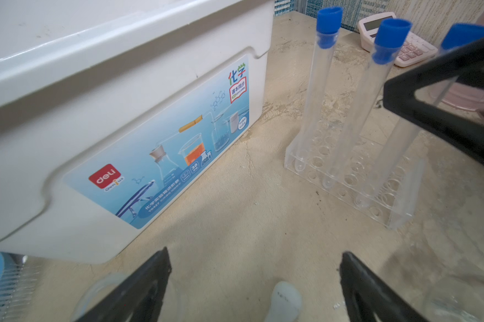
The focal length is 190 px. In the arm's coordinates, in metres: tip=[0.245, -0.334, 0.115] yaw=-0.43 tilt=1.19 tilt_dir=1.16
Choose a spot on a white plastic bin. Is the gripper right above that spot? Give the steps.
White plastic bin: at (109, 95)
Spot straight below the gripper: (257, 293)
Offset right in the picture ≈ -0.082 m
Offset up in the picture ≈ 0.075 m
Picture right, in the arm's axes = (cos(yaw), sin(yaw)) = (cos(-0.43), sin(-0.43)) = (0.909, -0.417)
Picture up, in the arm's axes = (-sin(yaw), cos(yaw)) = (0.417, 0.909)
Move = offset right * picture right + offset up * picture up = -0.082 * (0.909, -0.417) + 0.075 * (0.417, 0.909) = (-0.043, 0.102) m
Goal = tip + move = (0.245, -0.334) + (-0.043, 0.102) = (0.202, -0.232) m
Length of the move = sqrt((-0.043)^2 + 0.102^2) = 0.111 m
Lined up (within 0.02 m)? 0.111 >= 0.02, so no
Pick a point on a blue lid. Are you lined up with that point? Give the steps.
Blue lid: at (394, 29)
Spot straight below the gripper: (257, 293)
Offset right in the picture ≈ 0.081 m
Offset up in the picture ≈ 0.091 m
Picture right, in the arm's axes = (cos(yaw), sin(yaw)) = (cos(-0.43), sin(-0.43)) = (0.909, -0.417)
Picture up, in the arm's axes = (-sin(yaw), cos(yaw)) = (0.417, 0.909)
Move = offset right * picture right + offset up * picture up = 0.081 * (0.909, -0.417) + 0.091 * (0.417, 0.909) = (0.112, 0.049) m
Goal = tip + move = (0.245, -0.334) + (0.112, 0.049) = (0.357, -0.285) m
Length of the move = sqrt(0.112^2 + 0.049^2) = 0.122 m
Lined up (within 0.02 m)? 0.122 >= 0.02, so no
